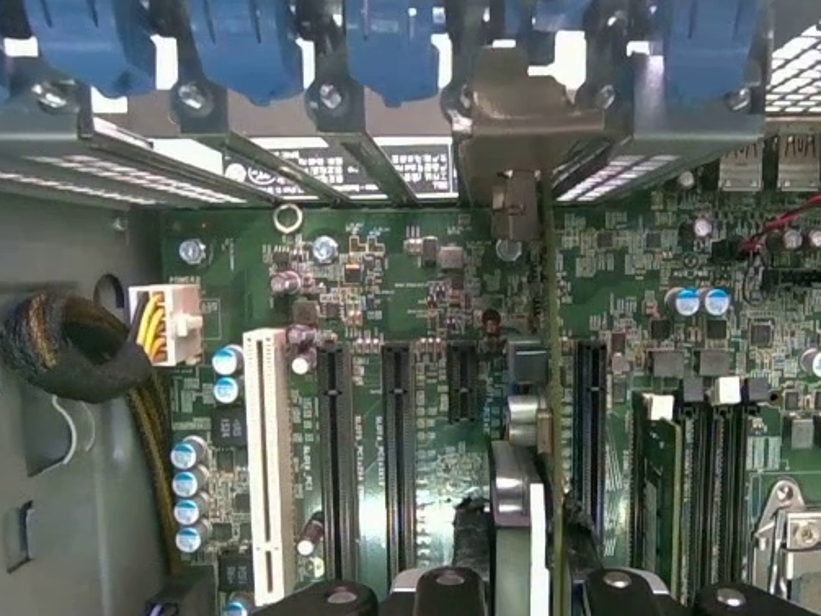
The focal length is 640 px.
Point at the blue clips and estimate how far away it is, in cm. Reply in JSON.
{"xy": [244, 43], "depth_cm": 8.2}
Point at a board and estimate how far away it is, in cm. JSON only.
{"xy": [392, 278], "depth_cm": 20.8}
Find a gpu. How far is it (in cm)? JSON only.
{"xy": [524, 566], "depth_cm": 13.1}
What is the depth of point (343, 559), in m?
0.214
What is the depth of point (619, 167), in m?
0.127
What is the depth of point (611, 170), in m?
0.129
